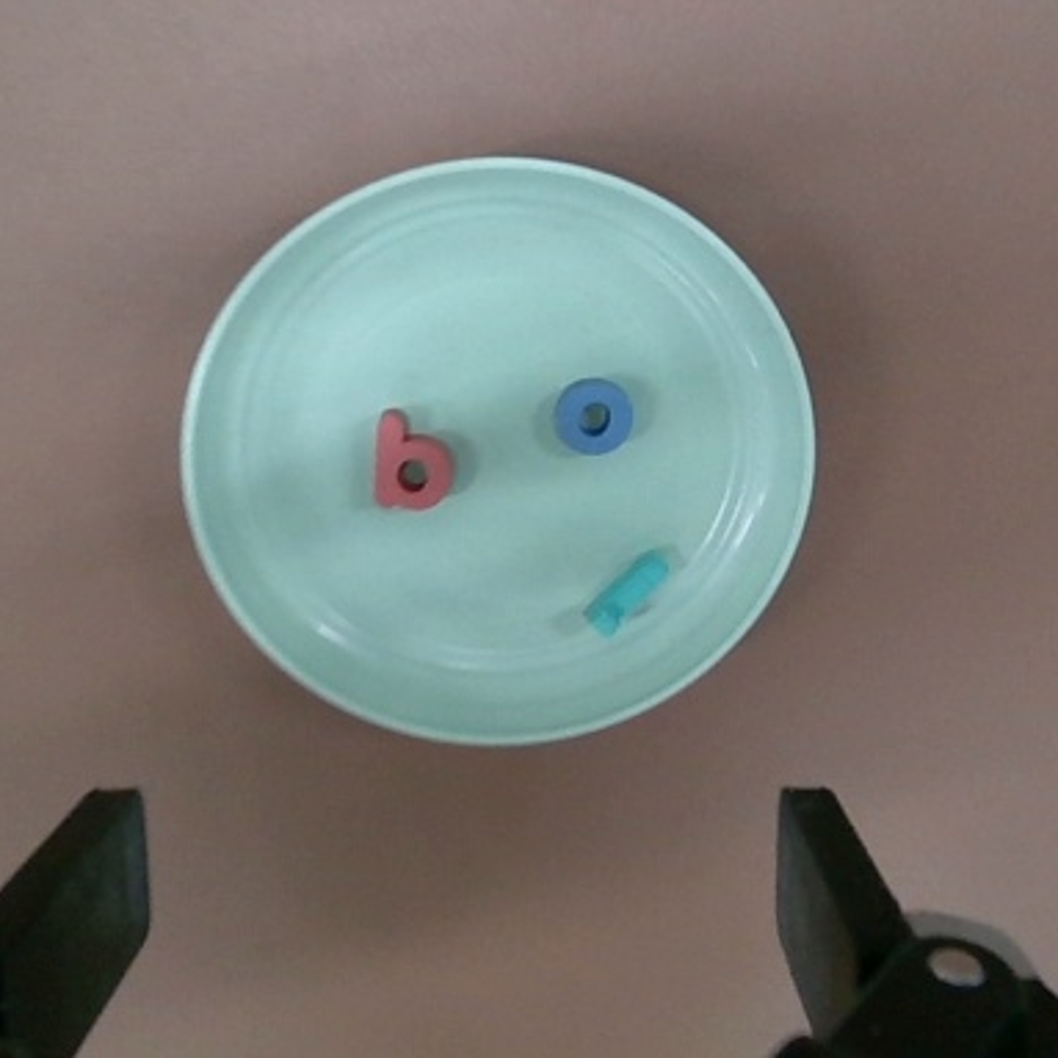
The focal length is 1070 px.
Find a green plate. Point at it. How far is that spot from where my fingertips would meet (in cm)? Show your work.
Where the fingertips would meet: pixel (466, 811), depth: about 16.4 cm
Green plate: pixel (454, 291), depth: about 33.8 cm
Forward = object depth - fingertip depth = 33.8 - 16.4 = 17.4 cm
Right of the fingertips: about -1.5 cm
Down from the fingertips: about -9.9 cm
Distance = sqrt(forward^2 + right^2 + down^2) = sqrt(17.4^2 + (-1.5)^2 + (-9.9)^2) = 20.1 cm
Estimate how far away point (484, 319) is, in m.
0.341
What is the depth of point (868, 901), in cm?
11.7
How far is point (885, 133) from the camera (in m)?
0.337
